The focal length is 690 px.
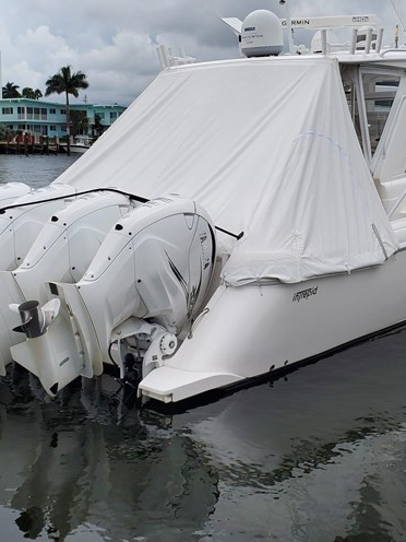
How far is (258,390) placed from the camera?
6.09 m

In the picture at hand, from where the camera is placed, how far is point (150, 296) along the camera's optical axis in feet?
17.5

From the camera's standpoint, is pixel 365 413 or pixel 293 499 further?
pixel 365 413

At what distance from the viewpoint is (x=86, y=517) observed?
433 centimetres

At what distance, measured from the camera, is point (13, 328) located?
17.6 feet

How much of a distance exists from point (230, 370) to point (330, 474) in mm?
1063

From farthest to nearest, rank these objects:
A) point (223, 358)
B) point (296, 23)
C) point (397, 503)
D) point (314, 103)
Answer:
point (296, 23), point (314, 103), point (223, 358), point (397, 503)

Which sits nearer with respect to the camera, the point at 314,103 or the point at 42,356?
the point at 42,356

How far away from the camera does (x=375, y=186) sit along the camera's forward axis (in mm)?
7318

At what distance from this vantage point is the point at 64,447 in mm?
5210

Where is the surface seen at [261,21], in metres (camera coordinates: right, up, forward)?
(0.62, 2.66, 7.28)

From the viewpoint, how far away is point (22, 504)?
4485 millimetres

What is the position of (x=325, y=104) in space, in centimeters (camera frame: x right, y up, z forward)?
(114, 154, 634)

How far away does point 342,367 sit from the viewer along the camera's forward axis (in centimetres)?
667

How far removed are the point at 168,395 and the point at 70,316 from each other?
952mm

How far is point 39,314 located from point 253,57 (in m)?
3.89

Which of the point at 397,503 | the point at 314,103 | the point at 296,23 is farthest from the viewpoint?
the point at 296,23

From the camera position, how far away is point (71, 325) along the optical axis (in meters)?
5.23

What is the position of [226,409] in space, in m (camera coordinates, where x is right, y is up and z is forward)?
(0.19, -1.13, 5.74)

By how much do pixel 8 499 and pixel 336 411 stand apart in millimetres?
2695

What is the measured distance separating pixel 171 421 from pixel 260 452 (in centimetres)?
82

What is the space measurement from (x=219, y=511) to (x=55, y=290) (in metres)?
1.99
